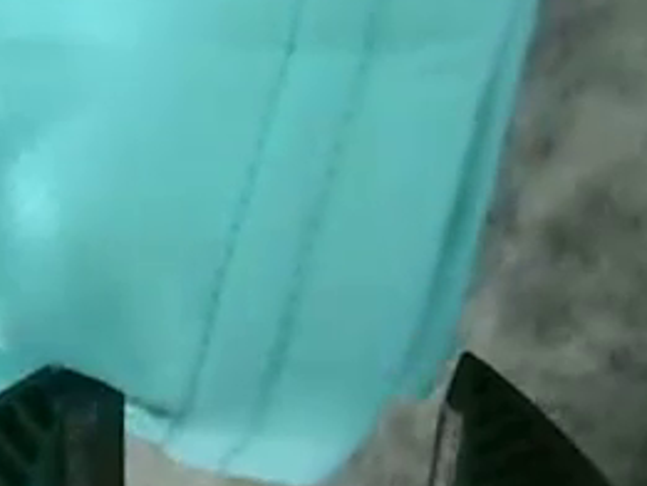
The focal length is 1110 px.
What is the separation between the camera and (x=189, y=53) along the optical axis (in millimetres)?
103

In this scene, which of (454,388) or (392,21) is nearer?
(392,21)

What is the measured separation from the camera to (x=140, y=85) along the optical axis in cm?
10.5

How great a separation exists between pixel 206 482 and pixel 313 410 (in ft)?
0.107

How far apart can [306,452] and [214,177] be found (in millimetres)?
34

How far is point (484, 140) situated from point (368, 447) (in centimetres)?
5.2

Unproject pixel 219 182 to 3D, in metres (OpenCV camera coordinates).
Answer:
(-0.010, -0.006, 0.110)

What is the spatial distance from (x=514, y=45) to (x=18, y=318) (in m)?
0.057

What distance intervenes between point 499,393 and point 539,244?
0.017 m

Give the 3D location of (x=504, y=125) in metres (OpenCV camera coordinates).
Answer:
(0.017, -0.011, 0.109)

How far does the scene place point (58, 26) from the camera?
0.334 ft

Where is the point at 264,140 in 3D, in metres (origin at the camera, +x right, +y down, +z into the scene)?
(-0.006, -0.010, 0.108)

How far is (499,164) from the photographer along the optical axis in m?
0.121

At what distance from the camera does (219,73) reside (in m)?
0.104

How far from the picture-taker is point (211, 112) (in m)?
0.106

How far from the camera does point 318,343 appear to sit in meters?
0.118

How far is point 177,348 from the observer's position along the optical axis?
118mm

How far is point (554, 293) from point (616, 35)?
0.032 meters

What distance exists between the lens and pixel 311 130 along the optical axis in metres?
0.107
